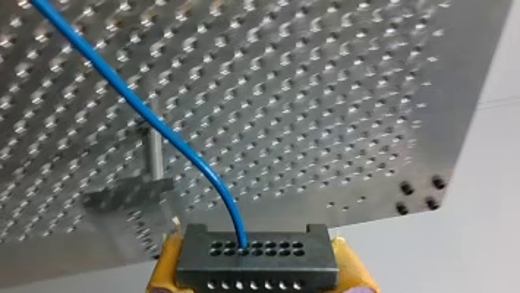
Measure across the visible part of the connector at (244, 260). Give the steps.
Real size ≈ 4.1 cm
Edge pixels: (177, 260), (336, 260)
Size in pixels = 336 − 177 = 159 px
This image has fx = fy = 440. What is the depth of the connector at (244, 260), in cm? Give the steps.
Distance from the camera = focal length × real size ÷ size in pixels = 440 × 4.1 ÷ 159 = 11.3 cm
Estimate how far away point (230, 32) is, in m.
0.270
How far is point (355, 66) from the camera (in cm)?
30.4
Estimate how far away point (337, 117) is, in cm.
33.9
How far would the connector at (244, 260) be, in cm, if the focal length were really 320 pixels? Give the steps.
Distance from the camera = focal length × real size ÷ size in pixels = 320 × 4.1 ÷ 159 = 8.3 cm
